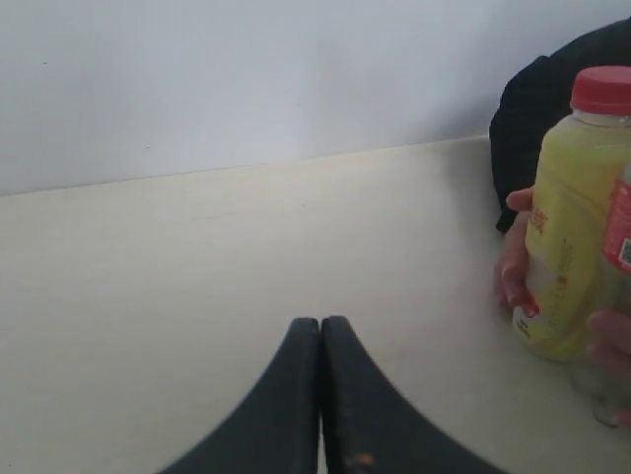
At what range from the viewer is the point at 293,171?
658mm

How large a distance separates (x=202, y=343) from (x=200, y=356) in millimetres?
15

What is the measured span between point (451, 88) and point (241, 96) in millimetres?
288

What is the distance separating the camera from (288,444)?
6.7cm

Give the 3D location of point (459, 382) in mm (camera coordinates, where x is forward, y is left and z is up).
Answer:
(336, -100, -113)

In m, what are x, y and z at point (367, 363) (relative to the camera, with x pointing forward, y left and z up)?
(0.093, -0.010, -0.028)

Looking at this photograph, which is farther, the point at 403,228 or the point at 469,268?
the point at 403,228

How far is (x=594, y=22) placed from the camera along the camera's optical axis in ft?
2.168

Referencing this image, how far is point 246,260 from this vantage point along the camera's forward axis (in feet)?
1.590

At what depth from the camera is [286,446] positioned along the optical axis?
6.7 cm

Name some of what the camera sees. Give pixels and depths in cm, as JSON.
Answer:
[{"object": "yellow bottle", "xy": [572, 217], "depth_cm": 29.9}]

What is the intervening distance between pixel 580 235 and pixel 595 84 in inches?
3.50

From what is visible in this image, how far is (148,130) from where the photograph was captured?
64.4cm

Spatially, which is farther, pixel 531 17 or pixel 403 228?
pixel 531 17

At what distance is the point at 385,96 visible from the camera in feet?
2.183

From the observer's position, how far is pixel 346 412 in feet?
0.252

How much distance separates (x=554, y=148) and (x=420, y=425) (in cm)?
27.0

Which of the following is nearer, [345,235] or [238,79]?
[345,235]
